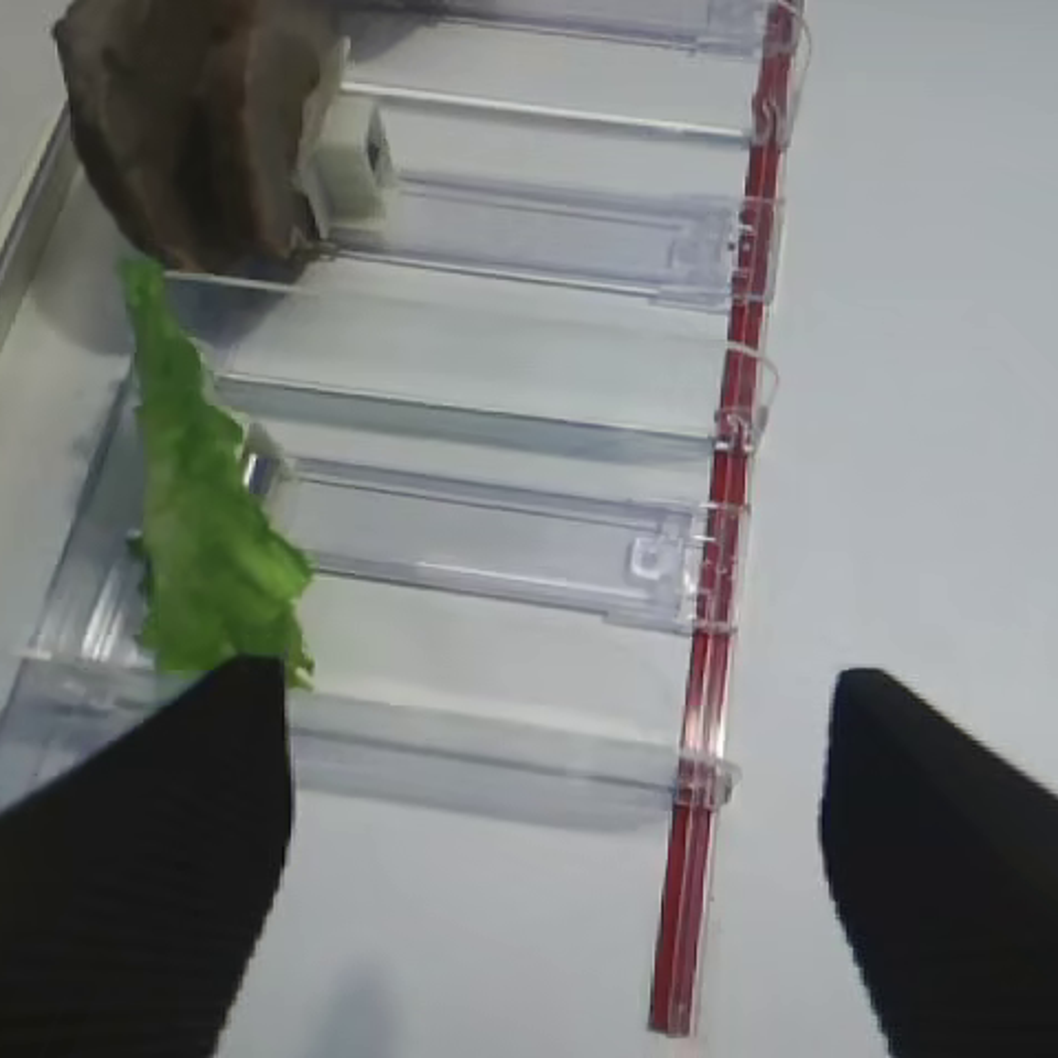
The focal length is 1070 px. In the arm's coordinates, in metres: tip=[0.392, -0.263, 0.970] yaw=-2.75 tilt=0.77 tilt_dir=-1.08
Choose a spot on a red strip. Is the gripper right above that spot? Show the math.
Red strip: at (706, 699)
Going straight down, the gripper lands at: (622, 837)
Gap right in the image ≈ 0.023 m
Gap up in the image ≈ 0.036 m
Image right, in the arm's axes = (cos(yaw), sin(yaw)) = (cos(-2.75), sin(-2.75)) = (-0.924, -0.382)
Image up, in the arm's axes = (-sin(yaw), cos(yaw)) = (0.382, -0.924)
Move = gap right × image right + gap up × image up = 0.023 × (-0.924, -0.382) + 0.036 × (0.382, -0.924) = (-0.008, -0.042) m
Goal = tip + move = (0.392, -0.263) + (-0.008, -0.042) = (0.384, -0.305) m
Distance to move = √((-0.008)² + (-0.042)²) = 0.043 m
Lined up (within 0.02 m)? 0.043 ≥ 0.02, so no
